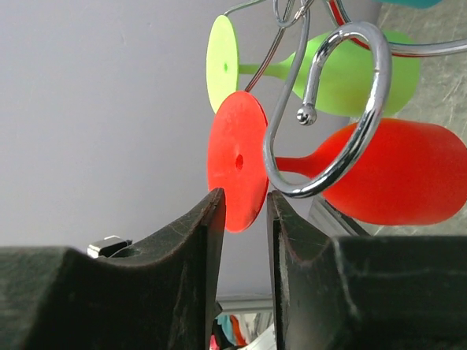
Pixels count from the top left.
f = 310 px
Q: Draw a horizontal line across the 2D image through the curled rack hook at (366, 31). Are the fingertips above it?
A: no
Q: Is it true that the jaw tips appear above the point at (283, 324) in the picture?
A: yes
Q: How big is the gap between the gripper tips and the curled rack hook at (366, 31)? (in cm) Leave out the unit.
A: 9.5
